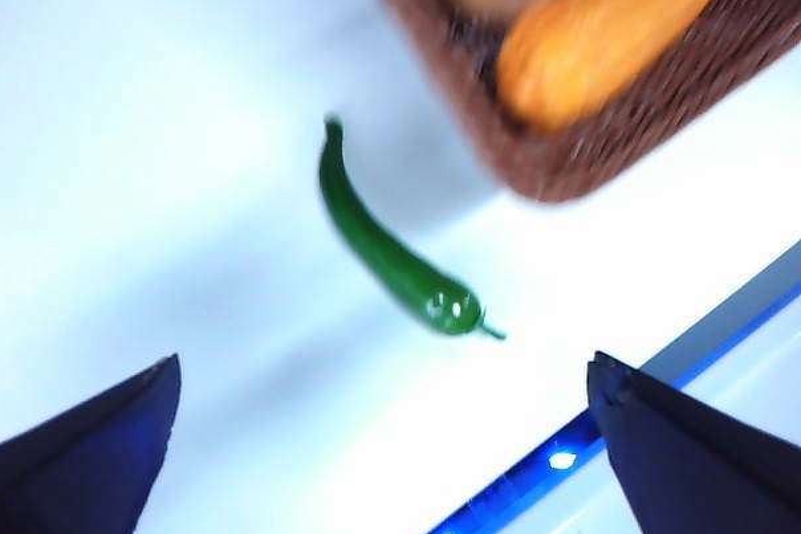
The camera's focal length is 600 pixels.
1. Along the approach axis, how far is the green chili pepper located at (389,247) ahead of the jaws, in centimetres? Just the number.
19.8
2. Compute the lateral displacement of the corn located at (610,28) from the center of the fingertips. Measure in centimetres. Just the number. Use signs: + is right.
9.8
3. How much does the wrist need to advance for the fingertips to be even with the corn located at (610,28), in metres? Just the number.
0.169
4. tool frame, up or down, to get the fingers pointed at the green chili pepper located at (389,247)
down
